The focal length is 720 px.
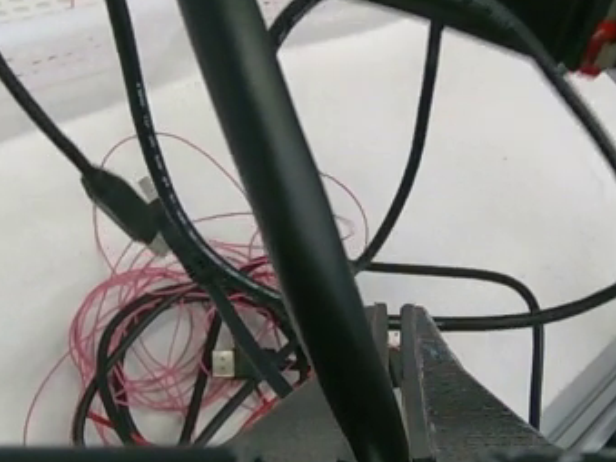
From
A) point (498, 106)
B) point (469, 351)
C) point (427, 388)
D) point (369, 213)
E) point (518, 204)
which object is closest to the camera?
point (427, 388)

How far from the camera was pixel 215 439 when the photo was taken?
0.435 m

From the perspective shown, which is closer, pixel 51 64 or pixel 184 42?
pixel 51 64

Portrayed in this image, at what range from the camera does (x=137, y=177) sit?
0.511m

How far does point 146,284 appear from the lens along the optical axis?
1.546 ft

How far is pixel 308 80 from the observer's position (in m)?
0.609

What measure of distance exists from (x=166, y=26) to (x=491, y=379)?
0.340 m

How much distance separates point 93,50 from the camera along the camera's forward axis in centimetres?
48.4

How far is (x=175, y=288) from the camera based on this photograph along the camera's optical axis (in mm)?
453

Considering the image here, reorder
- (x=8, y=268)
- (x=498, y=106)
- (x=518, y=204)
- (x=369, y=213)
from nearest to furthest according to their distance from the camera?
1. (x=8, y=268)
2. (x=369, y=213)
3. (x=518, y=204)
4. (x=498, y=106)

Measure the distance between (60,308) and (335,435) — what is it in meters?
0.397

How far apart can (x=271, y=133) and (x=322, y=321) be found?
0.021 meters

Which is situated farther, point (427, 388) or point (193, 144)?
point (193, 144)

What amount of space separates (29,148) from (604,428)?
1.502ft

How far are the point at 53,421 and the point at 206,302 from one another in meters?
0.112

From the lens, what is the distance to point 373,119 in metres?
0.611

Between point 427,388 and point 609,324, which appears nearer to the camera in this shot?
point 427,388

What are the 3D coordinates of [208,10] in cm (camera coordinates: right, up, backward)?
(-1.0, 2.2, -7.4)

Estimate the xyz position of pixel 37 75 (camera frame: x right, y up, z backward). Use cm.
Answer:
(-17.2, 10.0, -48.3)

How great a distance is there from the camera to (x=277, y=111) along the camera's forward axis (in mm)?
75

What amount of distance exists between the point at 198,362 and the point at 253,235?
0.341ft

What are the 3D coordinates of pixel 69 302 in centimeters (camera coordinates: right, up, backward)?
(-14.3, -4.4, -45.3)

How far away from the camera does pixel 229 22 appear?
7.4 cm
